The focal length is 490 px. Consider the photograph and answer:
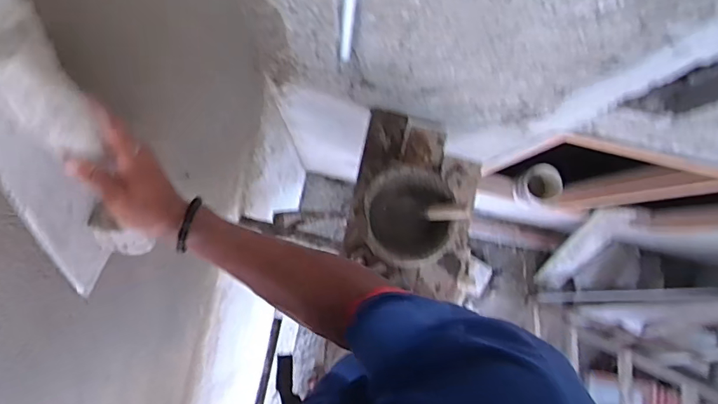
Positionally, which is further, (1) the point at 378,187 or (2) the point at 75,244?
(1) the point at 378,187

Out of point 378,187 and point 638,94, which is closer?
point 638,94

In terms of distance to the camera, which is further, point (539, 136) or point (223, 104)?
point (539, 136)

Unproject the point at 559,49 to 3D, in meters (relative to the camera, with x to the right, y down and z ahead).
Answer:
(0.365, -0.278, 0.892)

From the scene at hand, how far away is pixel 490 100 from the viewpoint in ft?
3.994

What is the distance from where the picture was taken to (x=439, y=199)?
1.285 meters

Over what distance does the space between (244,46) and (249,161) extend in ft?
1.322

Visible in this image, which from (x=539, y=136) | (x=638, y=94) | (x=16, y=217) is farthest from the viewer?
(x=539, y=136)

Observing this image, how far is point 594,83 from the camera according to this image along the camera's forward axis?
97.8 centimetres

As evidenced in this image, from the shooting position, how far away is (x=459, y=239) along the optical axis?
4.526ft

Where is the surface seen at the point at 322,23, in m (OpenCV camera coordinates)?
(-0.076, -0.370, 1.013)

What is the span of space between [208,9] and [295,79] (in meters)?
0.540

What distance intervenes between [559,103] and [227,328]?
1.476m

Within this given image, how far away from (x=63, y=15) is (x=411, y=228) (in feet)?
3.292

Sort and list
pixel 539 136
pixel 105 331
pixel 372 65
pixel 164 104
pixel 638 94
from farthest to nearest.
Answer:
pixel 539 136, pixel 372 65, pixel 638 94, pixel 164 104, pixel 105 331

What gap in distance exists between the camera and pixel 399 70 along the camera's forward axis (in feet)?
3.772

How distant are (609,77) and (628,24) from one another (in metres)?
0.200

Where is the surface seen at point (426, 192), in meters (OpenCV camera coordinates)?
(0.178, -0.026, 1.290)

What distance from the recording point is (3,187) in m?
0.427

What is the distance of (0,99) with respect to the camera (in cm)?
39.3

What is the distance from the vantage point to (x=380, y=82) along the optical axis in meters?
1.255

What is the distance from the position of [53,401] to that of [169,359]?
0.470 metres

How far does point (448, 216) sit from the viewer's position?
4.239 ft
